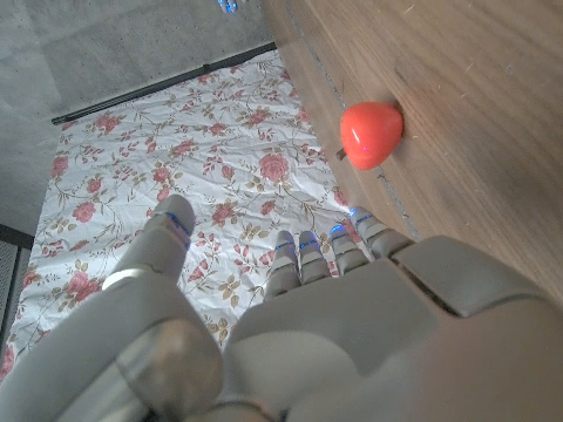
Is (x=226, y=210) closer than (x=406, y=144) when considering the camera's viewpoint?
No

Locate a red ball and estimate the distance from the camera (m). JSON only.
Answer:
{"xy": [371, 131], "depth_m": 0.232}

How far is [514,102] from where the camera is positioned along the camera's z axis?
12.4 centimetres

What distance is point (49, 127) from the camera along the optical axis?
1.148 meters

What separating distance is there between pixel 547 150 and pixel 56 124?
1471 millimetres

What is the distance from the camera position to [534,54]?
0.354 ft

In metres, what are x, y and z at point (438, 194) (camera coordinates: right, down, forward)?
(0.138, -0.014, 0.218)

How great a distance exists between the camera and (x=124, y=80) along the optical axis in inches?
42.18

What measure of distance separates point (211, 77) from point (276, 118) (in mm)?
356

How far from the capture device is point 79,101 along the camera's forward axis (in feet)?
3.590

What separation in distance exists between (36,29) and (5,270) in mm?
1034

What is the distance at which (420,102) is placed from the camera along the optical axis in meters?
0.203

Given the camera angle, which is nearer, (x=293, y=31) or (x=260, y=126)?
(x=293, y=31)

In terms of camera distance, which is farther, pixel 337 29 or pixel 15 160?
pixel 15 160

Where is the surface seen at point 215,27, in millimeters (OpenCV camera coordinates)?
(-234, -613, 998)

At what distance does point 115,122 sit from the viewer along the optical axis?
99.9 cm

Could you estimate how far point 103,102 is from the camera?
1.100 metres

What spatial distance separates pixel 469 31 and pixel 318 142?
23.69 inches
